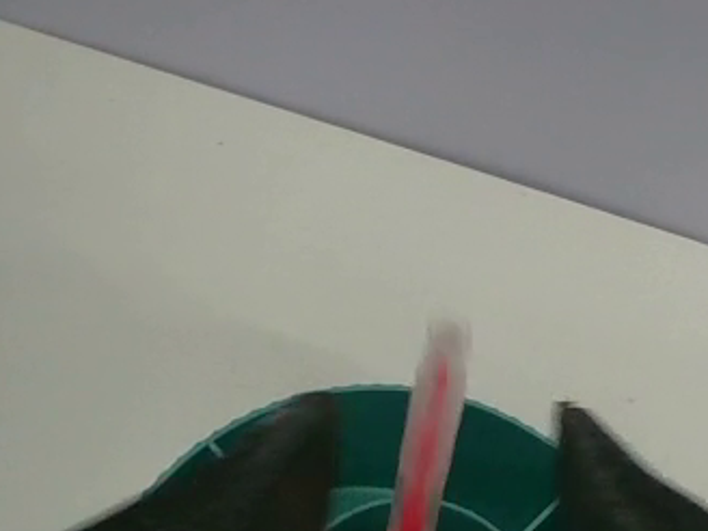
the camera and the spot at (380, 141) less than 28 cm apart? no
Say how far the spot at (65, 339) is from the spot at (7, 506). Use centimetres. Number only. 7.0
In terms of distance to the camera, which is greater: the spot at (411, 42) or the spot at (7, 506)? spot at (411, 42)
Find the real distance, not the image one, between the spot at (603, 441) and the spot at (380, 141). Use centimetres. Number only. 33.6
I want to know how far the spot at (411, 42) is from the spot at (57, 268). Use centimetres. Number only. 18.2
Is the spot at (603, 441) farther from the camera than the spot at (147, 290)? no
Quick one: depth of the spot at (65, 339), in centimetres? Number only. 34.9
